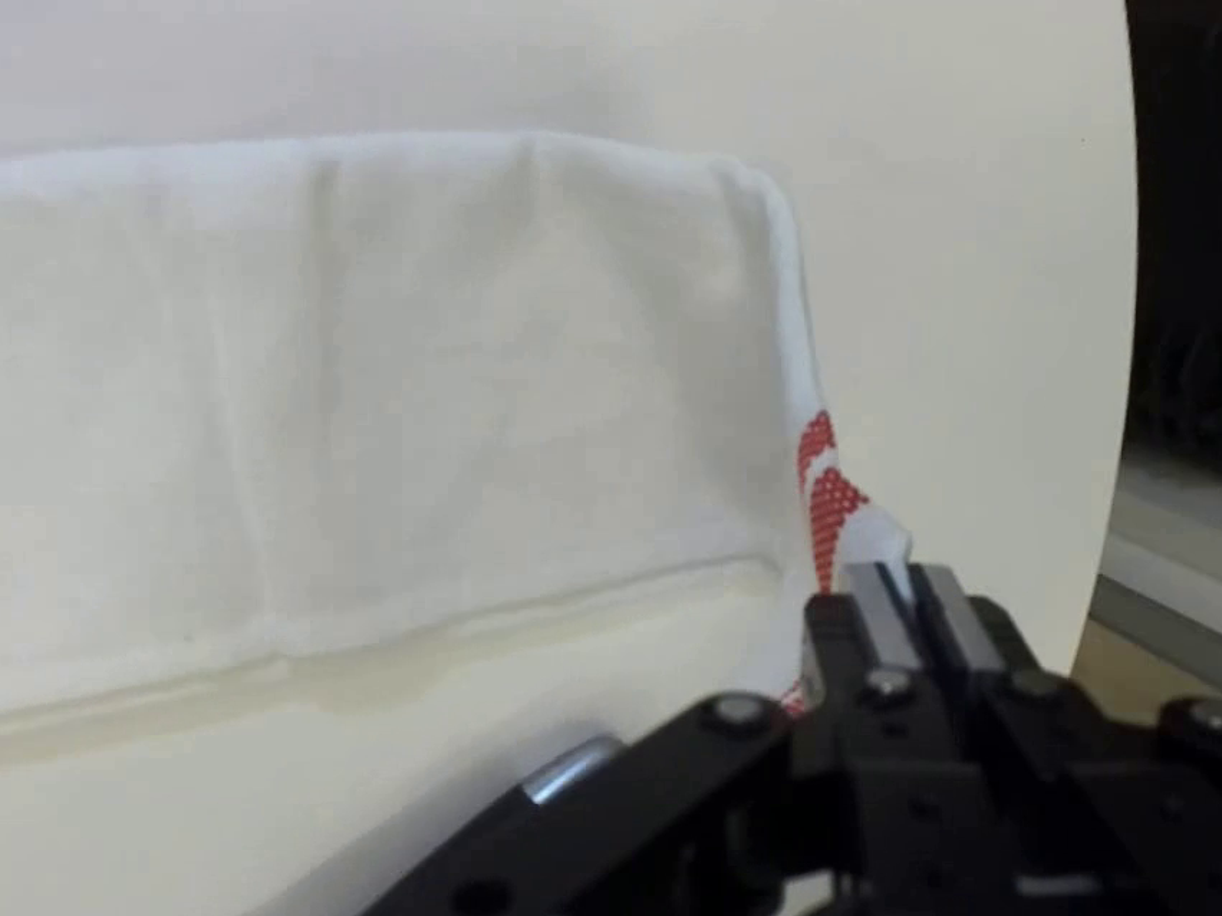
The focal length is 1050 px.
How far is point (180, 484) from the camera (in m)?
0.263
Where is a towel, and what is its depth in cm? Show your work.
Location: (263, 399)
Edge pixels: (320, 139), (345, 648)
Span in pixels = sqrt((345 - 320)^2 + (648 - 139)^2) = 510 px
True span ≈ 13.4 cm
Distance = focal length * true span / span in pixels = 1050 * 13.4 / 510 = 27.6 cm
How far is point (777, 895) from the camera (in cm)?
12.5
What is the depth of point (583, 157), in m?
0.272
